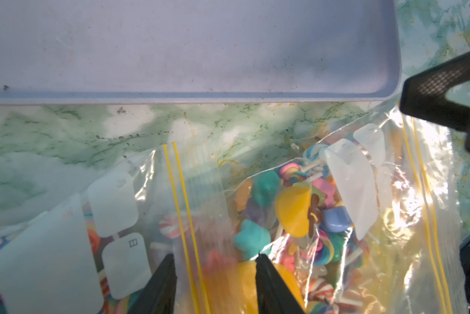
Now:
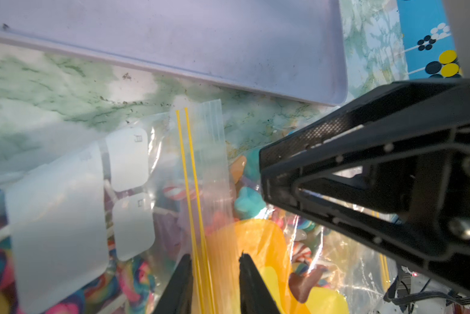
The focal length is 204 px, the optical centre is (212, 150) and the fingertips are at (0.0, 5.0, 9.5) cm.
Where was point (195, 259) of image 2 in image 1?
[192, 298]
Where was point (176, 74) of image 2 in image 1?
[170, 100]
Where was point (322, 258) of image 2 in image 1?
[350, 294]
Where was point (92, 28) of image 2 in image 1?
[83, 69]
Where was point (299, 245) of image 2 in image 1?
[317, 282]
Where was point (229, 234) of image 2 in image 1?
[228, 275]
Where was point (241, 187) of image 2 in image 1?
[242, 220]
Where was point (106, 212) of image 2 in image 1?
[95, 257]
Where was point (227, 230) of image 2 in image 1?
[225, 271]
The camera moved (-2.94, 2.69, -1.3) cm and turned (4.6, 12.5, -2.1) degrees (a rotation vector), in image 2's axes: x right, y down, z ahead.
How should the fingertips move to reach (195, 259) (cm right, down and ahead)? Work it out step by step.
Match in image 1: (192, 298)
Lens distortion: small
Corrected for the turn = (192, 298) rotated by (-4.6, -12.5, 2.1) degrees = (136, 332)
Shift in y = 332 - 259 = 73 px
Pixels from centre = 332 - 150 = 182 px
Depth = (focal length * move down - pixels from centre * move ahead) / shift = (204 * 2.69 - 182 * (-1.3)) / 73 = (548.76 - (-236.6)) / 73 = 785.36 / 73 = 10.8 cm
Right of the camera: about -0.9 cm
Down from the camera: about 5.4 cm
From the fingertips = (right, down, depth) - fingertips = (-0.9, 5.4, 10.8) - (0.0, 5.0, 9.5) = (-0.9, 0.4, 1.3) cm
Between the fingers? maybe
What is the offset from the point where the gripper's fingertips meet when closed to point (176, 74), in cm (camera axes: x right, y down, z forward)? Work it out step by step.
Match in image 1: (170, 100)
Lens distortion: small
Corrected for the turn = (170, 100) rotated by (-4.6, -12.5, 2.1) degrees = (124, 112)
Shift in x = 124 - 176 = -52 px
Pixels from centre = 124 - 212 = -88 px
Depth = (focal length * move right - pixels from centre * move ahead) / shift = (204 * (-2.94) - (-88) * (-1.3)) / (-52) = (-599.76 - 114.4) / (-52) = -714.16 / (-52) = 13.7 cm
Right of the camera: about -2.4 cm
Down from the camera: about -4.8 cm
From the fingertips = (right, down, depth) - fingertips = (-2.4, -4.8, 13.7) - (0.0, 5.0, 9.5) = (-2.4, -9.8, 4.2) cm
Between the fingers? no
